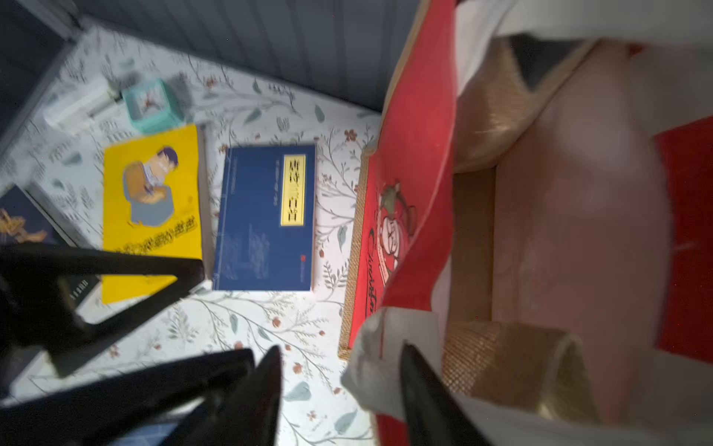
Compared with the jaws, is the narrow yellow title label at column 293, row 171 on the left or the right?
left

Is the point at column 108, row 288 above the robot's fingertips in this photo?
Yes

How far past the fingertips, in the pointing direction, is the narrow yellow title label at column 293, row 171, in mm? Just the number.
270

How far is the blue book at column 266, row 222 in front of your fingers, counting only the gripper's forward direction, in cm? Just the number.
22.9

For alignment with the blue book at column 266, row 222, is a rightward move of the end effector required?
No

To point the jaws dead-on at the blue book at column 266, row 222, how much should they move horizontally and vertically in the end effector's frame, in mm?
left by 108 and down by 62

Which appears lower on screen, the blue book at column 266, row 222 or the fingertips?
The fingertips

